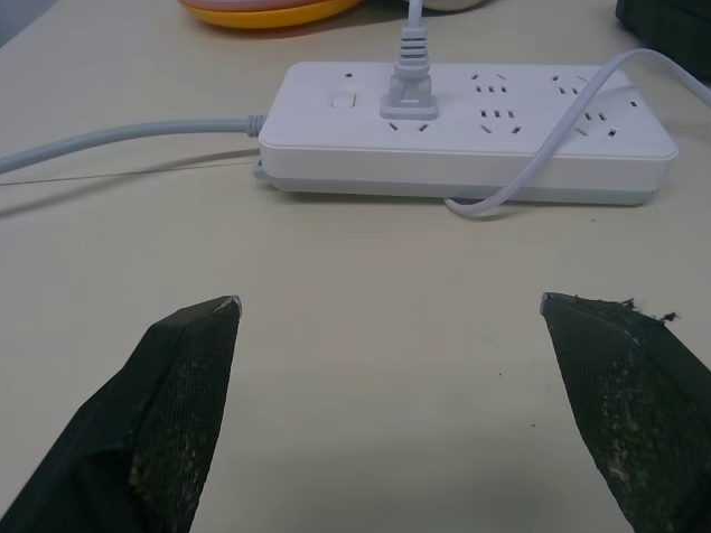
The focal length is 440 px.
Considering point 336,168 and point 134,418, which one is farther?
point 336,168

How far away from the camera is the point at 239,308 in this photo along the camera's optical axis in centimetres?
10.0

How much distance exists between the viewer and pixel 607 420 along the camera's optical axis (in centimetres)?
7.6

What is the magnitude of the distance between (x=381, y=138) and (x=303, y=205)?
1.98 inches

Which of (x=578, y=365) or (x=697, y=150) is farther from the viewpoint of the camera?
(x=697, y=150)

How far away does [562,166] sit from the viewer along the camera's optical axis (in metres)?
0.191

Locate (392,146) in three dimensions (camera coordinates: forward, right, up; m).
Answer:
(0.197, 0.016, 0.054)

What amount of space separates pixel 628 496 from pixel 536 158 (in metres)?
0.149

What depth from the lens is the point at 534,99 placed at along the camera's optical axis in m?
0.222

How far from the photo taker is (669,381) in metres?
0.062

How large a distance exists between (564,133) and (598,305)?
0.447ft

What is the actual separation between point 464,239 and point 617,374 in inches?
5.15

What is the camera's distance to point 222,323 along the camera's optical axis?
8.9 cm

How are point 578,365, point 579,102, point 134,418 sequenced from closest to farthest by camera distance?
point 134,418 → point 578,365 → point 579,102

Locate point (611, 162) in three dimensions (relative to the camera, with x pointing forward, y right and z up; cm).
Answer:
(19.1, 11.2, 4.5)

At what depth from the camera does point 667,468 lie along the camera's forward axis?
0.063 meters

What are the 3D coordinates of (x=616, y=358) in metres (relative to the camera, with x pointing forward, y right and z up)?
(0.073, 0.044, -0.016)

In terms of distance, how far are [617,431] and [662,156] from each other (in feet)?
0.555

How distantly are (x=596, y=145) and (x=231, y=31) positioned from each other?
12.67 inches

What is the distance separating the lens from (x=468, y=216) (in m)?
0.210

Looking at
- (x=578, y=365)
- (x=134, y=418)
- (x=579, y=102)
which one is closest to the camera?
(x=134, y=418)

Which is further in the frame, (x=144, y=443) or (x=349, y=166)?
(x=349, y=166)

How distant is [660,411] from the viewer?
0.064 metres
